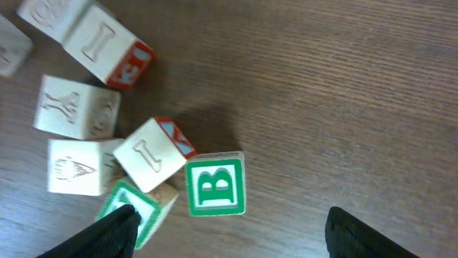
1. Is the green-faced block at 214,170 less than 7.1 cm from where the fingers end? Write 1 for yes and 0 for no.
1
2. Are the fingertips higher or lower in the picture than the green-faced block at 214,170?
lower
